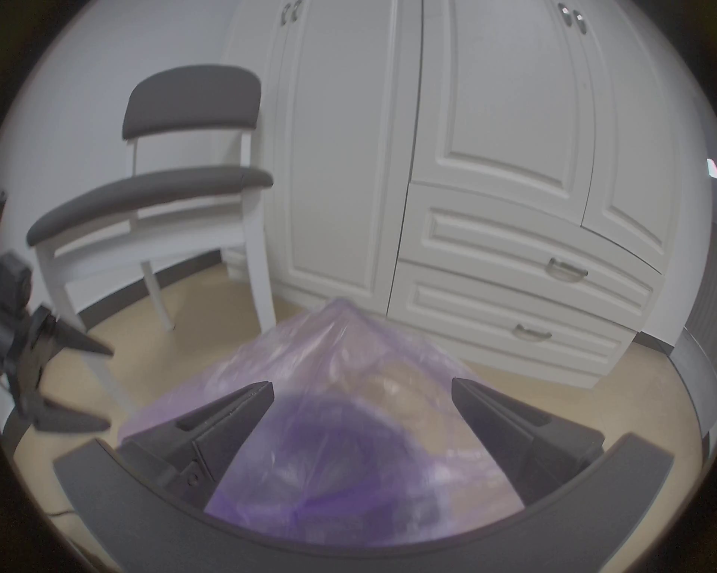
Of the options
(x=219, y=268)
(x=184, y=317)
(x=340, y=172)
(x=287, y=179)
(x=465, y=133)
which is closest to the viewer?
(x=465, y=133)

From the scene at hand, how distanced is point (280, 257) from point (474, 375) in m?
0.708

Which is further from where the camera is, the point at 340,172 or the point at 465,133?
the point at 340,172

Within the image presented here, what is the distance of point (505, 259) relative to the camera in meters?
0.359

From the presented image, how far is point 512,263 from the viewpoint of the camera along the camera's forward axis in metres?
0.355

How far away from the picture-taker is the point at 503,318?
414mm

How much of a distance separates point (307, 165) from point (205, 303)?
0.643 meters

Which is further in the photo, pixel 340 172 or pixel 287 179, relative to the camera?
pixel 287 179

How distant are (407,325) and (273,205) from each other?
55.5 cm

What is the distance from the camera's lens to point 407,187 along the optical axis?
0.393 metres

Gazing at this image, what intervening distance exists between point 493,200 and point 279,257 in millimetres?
634

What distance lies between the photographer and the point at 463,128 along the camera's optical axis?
0.293 metres

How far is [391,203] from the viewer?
419 millimetres

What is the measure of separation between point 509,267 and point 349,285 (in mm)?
419

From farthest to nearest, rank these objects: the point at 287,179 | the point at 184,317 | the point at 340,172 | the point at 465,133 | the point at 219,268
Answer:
the point at 219,268 > the point at 184,317 > the point at 287,179 > the point at 340,172 > the point at 465,133

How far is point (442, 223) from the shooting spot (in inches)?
15.38

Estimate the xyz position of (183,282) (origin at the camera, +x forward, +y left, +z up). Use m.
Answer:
(0.756, 0.869, 0.022)

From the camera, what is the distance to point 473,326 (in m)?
0.458

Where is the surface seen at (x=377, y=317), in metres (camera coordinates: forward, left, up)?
(0.575, -0.058, -0.090)

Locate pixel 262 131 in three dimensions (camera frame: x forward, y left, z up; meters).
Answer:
(0.457, 0.296, 0.480)

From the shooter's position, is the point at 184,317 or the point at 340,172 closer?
the point at 340,172

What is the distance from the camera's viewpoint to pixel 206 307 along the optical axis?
2.050 ft
